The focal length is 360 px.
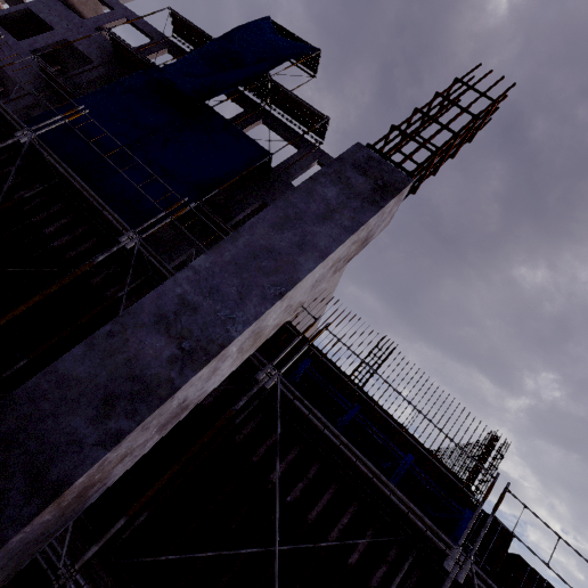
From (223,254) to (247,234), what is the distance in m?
0.24

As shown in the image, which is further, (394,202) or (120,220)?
(120,220)

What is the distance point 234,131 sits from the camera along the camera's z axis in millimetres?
16221

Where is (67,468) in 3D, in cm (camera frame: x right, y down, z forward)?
(-113, 87, 179)

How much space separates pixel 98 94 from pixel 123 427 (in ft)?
62.6

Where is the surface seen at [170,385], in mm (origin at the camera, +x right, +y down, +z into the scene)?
(-702, 515, 2044)

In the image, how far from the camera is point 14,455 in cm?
179

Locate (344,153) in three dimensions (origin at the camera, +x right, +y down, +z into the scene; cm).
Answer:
(43, -120, 311)

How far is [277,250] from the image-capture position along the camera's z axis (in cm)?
256

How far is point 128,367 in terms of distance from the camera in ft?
6.75

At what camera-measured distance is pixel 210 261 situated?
245cm

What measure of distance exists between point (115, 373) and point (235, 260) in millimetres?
1011

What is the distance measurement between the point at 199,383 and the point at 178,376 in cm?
24

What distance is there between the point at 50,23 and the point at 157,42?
253 inches

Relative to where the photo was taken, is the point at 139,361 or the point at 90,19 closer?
the point at 139,361

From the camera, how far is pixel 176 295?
2301mm

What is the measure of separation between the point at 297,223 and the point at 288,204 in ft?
0.63

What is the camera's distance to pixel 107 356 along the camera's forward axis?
2.07 metres

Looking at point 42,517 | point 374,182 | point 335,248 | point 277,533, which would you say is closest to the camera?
point 42,517

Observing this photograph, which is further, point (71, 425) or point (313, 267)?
point (313, 267)

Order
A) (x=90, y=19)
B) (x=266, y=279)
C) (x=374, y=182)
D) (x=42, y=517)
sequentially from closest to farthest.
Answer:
(x=42, y=517) → (x=266, y=279) → (x=374, y=182) → (x=90, y=19)

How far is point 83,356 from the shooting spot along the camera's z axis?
2055 millimetres

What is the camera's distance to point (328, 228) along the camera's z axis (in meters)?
2.71
